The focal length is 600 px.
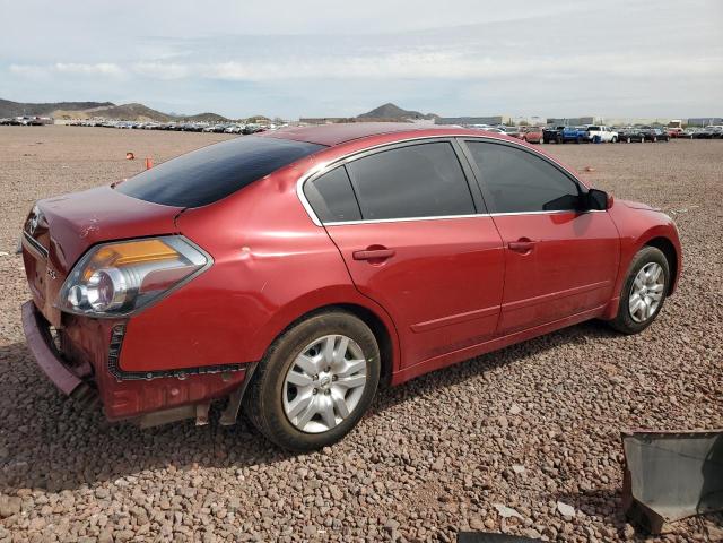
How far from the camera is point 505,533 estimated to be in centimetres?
262

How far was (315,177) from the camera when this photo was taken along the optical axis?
308cm

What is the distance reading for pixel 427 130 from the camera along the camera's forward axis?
3.68 m

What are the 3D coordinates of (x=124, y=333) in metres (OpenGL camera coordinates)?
(-0.99, -0.26, -2.51)

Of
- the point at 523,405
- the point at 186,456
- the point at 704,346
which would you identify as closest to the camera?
the point at 186,456

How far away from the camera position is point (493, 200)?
12.3 feet

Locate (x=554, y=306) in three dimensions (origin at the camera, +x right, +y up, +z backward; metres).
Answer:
(1.31, -0.23, -4.08)

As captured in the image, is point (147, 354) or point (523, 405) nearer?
point (147, 354)

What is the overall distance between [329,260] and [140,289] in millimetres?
882

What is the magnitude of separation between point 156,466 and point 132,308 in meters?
0.97

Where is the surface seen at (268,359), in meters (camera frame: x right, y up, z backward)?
(-0.44, -0.41, -2.82)

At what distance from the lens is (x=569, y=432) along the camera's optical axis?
342 cm

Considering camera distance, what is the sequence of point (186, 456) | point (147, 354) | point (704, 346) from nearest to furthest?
1. point (147, 354)
2. point (186, 456)
3. point (704, 346)

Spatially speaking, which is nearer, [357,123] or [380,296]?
[380,296]

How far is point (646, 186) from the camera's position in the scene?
52.9ft

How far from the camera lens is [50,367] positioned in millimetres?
2871

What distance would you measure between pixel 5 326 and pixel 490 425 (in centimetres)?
372

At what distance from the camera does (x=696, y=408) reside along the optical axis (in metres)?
3.70

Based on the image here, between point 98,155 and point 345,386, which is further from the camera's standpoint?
point 98,155

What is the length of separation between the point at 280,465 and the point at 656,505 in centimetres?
177

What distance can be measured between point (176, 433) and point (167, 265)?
1192mm

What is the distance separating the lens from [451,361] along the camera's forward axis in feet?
12.0

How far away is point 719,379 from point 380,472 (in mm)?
2601
